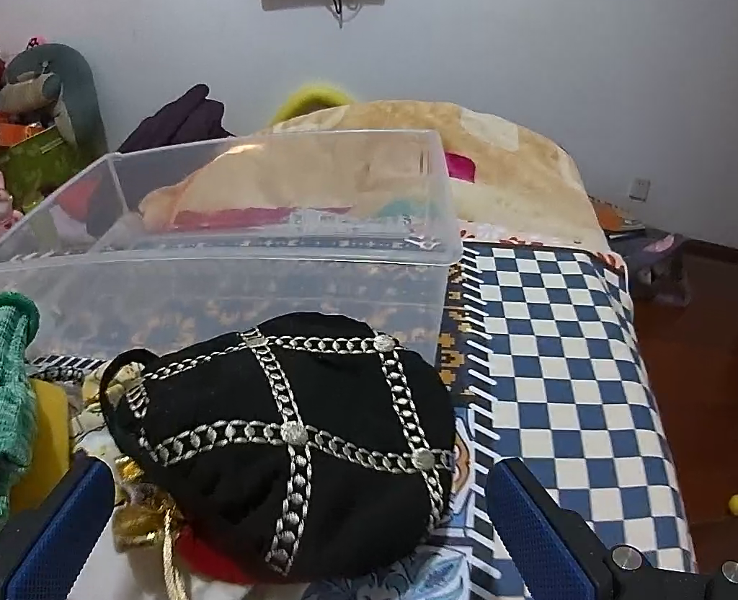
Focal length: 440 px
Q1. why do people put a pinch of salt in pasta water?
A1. It seasons the pasta as it cooks.

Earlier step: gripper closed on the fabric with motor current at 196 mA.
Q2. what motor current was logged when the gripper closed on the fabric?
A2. It was logged at 196 mA.

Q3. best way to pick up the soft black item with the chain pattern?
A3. Pinch a fabric fold, lift gently

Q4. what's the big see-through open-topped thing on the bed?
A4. A clear plastic storage bin

Q5. For this image, determine the depth of the black cap @ (x=297, y=440). Tell me briefly.
A5. I'd say 0.117 m.

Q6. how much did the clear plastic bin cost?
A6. Can't tell the price of the bin from a photo.

